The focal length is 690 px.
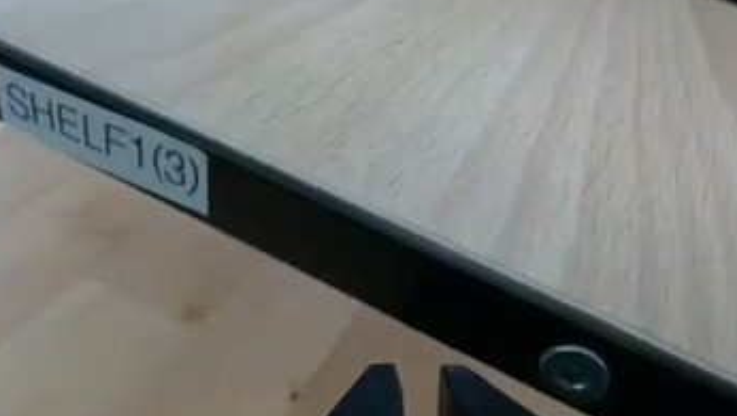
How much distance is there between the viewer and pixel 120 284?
26.1cm

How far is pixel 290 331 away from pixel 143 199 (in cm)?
9.7

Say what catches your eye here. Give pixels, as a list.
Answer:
- shelf plank (522,112)

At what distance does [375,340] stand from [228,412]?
6.7 cm

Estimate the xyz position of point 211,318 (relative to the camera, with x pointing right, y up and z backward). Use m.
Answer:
(-0.059, -0.042, -0.257)

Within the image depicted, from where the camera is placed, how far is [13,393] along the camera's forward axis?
21.3 cm

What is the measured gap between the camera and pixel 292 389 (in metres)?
0.239

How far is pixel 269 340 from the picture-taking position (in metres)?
0.255

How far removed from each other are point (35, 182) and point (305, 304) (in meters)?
0.132

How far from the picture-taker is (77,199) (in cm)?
29.5

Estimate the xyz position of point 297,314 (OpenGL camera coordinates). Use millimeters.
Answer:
(-28, -42, -269)

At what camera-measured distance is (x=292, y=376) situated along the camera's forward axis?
0.243 m

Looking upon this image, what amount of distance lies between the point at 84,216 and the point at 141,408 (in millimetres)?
102

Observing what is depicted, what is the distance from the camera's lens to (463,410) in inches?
3.42

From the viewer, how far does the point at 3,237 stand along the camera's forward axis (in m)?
0.267
